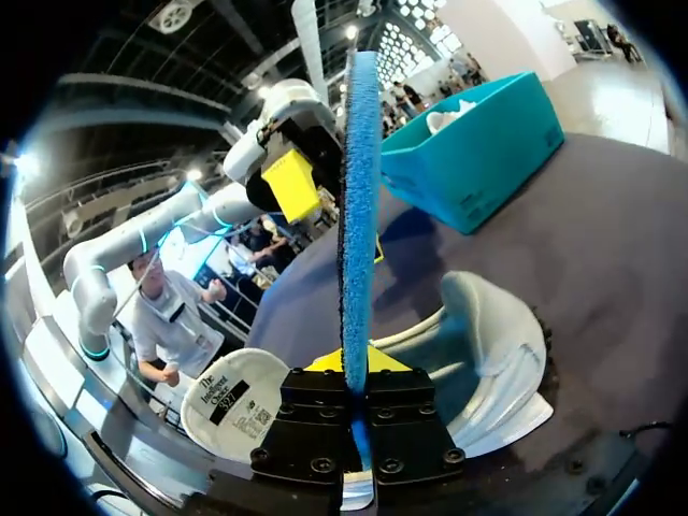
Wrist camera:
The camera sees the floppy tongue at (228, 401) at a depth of 10.0 cm.
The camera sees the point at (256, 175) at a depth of 20.1 cm.
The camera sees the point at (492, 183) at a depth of 25.1 cm.
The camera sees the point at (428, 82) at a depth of 483.8 cm.
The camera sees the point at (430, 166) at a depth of 23.4 cm.
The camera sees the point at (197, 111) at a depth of 367.9 cm.
